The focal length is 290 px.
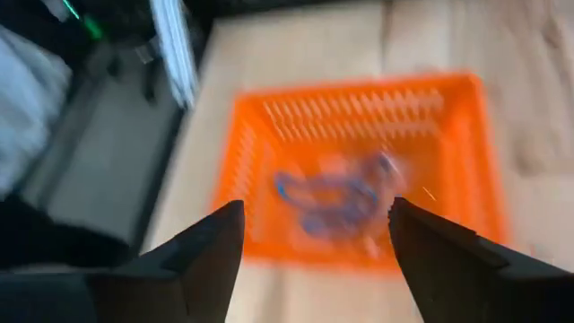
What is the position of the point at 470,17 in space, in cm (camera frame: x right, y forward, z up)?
(15.1, 24.5, 12.3)

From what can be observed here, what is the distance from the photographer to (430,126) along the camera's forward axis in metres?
0.196

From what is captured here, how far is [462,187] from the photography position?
0.577 ft

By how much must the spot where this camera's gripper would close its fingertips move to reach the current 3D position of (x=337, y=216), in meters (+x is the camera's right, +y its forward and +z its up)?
(0.022, 0.100, -0.020)

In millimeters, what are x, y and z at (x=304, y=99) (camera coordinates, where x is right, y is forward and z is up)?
(8, 198, 43)

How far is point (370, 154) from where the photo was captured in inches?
8.48

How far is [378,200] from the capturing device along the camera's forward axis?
0.205 meters

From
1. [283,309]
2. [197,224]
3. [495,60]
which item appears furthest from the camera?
[495,60]

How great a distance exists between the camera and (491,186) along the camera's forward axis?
140 millimetres

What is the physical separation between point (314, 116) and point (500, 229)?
12.8cm

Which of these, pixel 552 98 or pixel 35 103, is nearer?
pixel 552 98

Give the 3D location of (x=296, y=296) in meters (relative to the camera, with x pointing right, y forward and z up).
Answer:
(0.002, 0.196, -0.090)

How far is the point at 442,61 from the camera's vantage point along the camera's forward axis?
236mm

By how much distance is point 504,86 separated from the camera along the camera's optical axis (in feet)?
0.698

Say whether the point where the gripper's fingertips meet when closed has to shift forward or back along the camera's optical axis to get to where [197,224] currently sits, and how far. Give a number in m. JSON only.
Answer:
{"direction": "back", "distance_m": 0.026}

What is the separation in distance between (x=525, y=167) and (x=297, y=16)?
0.806 feet

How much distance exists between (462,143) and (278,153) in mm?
130

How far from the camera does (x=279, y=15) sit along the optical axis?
31.5 cm

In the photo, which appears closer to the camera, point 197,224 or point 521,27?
point 197,224

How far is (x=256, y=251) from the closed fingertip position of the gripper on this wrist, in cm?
9.1

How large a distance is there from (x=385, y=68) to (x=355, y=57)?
0.030 m

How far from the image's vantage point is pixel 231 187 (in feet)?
0.630

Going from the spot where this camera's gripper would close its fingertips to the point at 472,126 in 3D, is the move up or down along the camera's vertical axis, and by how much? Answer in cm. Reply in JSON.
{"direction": "up", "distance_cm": 3.8}

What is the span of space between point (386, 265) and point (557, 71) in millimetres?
189

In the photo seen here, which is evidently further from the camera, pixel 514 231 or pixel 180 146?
pixel 180 146

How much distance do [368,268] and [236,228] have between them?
103 millimetres

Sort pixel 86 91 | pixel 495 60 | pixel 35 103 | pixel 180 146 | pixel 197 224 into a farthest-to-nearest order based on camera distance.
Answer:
pixel 86 91 → pixel 35 103 → pixel 180 146 → pixel 495 60 → pixel 197 224
